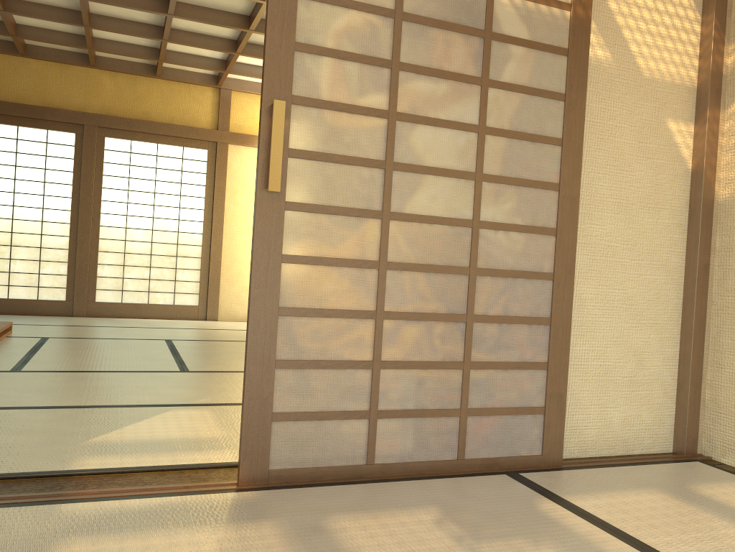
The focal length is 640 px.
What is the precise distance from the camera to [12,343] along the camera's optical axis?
196 inches

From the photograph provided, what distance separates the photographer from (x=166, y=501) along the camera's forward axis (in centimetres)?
195

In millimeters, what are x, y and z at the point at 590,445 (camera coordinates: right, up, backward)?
(977, -744, -2791)

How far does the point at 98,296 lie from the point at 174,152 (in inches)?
77.0

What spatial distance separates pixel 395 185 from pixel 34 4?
5.28 m

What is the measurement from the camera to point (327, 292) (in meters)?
2.23

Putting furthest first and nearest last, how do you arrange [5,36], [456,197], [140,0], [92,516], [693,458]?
1. [5,36]
2. [140,0]
3. [693,458]
4. [456,197]
5. [92,516]

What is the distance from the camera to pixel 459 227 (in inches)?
94.9

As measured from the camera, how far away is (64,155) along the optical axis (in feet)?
24.1

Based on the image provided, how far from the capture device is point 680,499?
2.27 m

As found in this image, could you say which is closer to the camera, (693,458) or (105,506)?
(105,506)

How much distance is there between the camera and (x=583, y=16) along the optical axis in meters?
2.57

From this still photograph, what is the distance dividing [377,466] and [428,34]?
5.20 ft

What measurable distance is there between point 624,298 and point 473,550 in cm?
153

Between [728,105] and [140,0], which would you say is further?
[140,0]

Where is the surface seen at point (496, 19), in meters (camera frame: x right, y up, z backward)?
(0.49, 0.98, -2.44)

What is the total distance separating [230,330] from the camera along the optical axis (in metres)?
6.88

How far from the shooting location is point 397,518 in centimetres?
193

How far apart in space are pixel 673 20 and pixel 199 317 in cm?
635

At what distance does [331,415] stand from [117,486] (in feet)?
2.41

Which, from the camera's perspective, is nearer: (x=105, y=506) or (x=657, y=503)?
(x=105, y=506)

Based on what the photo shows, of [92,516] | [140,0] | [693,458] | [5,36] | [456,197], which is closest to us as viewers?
[92,516]

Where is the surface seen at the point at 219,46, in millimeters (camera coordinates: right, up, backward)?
(-1517, 2348, -6516)
